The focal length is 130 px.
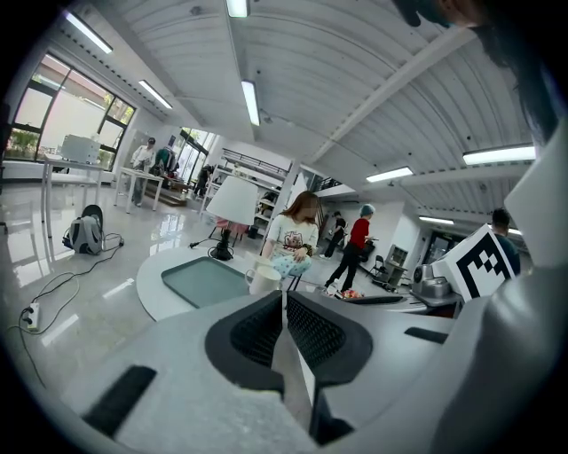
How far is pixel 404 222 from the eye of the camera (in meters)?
3.716

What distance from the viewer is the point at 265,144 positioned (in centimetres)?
373.5

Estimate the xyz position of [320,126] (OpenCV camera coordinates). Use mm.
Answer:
(752, -2071, 2343)

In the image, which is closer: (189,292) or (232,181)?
(189,292)

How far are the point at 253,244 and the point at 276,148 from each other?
9.699 feet

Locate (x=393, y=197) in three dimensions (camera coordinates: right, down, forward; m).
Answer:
(3.782, -1.012, 3.846)

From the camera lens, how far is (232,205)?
48.2 cm

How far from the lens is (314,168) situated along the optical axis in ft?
13.137

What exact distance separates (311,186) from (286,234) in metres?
4.665

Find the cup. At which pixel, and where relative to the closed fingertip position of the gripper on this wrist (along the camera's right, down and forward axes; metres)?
(264, 280), offset (-0.069, 0.109, 0.273)

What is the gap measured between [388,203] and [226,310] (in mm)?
5780

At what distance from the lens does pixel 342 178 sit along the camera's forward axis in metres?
4.141

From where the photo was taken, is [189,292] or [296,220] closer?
[189,292]

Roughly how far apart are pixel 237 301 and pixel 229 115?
13.726 feet

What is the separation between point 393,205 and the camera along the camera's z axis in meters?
4.016

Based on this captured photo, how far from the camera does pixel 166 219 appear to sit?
7.368 ft

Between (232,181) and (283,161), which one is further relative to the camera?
(283,161)

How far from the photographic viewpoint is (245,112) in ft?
8.146
